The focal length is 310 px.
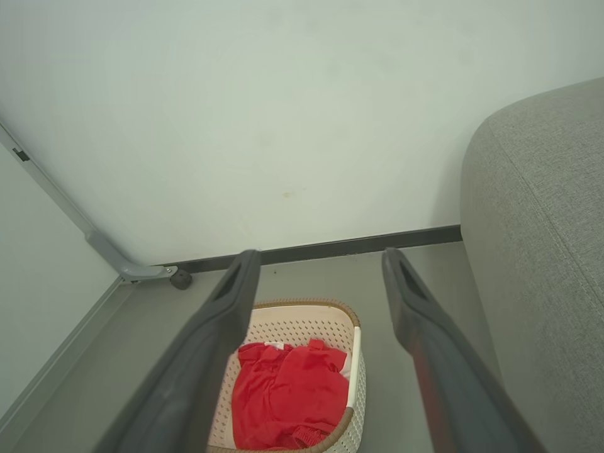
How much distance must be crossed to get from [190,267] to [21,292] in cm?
39.8

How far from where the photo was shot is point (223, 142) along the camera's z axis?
69.3 centimetres

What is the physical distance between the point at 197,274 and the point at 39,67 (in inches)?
23.96

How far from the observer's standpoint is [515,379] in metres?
0.281

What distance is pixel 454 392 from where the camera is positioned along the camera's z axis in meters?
0.058

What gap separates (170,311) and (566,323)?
0.908m

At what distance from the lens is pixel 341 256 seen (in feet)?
2.638

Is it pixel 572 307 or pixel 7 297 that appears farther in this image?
pixel 7 297

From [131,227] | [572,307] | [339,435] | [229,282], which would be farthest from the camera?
[131,227]

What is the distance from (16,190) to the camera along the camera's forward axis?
79.5 cm

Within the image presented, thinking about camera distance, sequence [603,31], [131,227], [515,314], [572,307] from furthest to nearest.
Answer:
[131,227], [603,31], [515,314], [572,307]

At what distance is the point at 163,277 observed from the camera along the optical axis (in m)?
0.940

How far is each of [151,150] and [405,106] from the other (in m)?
0.565

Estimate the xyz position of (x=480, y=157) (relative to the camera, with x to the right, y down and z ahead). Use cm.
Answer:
(25.2, -9.8, 41.6)

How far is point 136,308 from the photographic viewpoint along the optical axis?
3.145ft

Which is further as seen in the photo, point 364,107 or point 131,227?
point 131,227

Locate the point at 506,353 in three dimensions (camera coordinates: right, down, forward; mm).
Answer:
(230, 143, 309)

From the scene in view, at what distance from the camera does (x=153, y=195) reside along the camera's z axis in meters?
0.836

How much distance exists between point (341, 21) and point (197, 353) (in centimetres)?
56.4

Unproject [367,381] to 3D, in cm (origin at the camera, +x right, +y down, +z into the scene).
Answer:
(11.8, 28.0, 52.2)

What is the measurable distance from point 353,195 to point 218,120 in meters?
0.326

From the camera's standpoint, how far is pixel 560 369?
197mm

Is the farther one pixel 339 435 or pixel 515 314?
pixel 339 435
